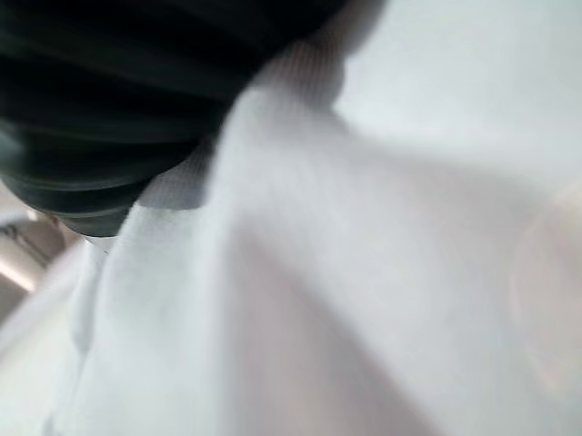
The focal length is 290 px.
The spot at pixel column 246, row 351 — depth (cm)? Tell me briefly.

About 6.8 centimeters.

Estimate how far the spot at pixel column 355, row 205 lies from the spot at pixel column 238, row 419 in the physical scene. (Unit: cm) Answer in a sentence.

The distance is about 5.6 centimeters.

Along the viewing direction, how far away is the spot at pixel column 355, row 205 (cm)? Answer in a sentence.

Its depth is about 6.8 centimeters.

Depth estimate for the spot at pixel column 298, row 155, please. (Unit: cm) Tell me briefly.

Approximately 7.1 centimeters.

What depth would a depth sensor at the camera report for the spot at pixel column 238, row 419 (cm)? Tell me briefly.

Maybe 6.4 centimeters.

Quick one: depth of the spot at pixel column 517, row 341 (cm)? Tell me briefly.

About 5.5 centimeters from the camera.

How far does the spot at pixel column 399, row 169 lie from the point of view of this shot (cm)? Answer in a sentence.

The spot at pixel column 399, row 169 sits about 6.6 centimeters away.

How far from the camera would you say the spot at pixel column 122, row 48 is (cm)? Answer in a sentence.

The depth is 5.1 centimeters.

